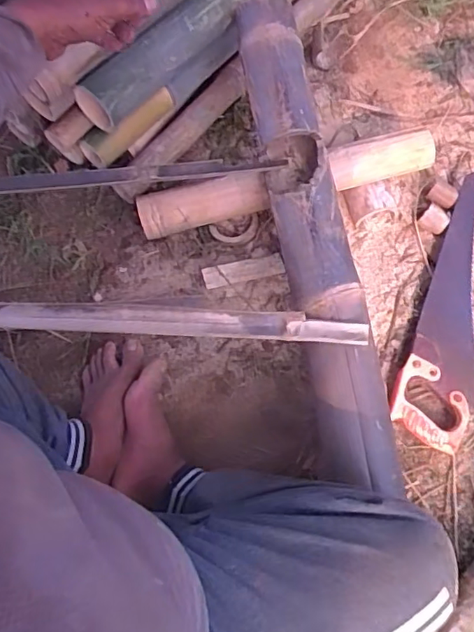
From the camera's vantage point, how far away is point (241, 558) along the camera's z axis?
1.786ft

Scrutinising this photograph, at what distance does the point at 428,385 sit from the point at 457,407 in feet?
0.166

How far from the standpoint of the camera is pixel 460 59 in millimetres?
1059

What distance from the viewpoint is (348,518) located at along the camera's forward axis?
56.1 cm

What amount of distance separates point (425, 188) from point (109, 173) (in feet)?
1.790

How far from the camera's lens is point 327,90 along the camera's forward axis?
3.409 feet

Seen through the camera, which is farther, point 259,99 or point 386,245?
point 386,245

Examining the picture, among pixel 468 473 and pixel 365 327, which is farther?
pixel 468 473

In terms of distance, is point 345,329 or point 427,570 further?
point 345,329

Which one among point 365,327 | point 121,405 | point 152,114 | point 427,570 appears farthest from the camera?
point 152,114

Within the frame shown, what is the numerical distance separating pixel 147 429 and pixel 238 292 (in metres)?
0.260

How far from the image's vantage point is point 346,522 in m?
0.558

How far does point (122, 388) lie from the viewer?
30.81 inches

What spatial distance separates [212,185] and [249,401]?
0.341m

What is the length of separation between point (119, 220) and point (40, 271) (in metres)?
0.155

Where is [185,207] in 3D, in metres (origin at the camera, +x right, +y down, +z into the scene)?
(-0.081, -0.171, 0.841)

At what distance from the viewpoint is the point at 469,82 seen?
1036mm

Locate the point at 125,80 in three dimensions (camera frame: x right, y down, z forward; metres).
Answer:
(-0.159, -0.336, 0.757)

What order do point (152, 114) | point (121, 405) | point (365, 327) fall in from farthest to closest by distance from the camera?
1. point (152, 114)
2. point (121, 405)
3. point (365, 327)

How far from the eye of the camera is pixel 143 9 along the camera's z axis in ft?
1.676

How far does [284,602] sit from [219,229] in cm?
56.9

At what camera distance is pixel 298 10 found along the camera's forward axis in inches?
40.81

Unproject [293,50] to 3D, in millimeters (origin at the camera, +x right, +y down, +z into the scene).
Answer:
(89, -420, 823)
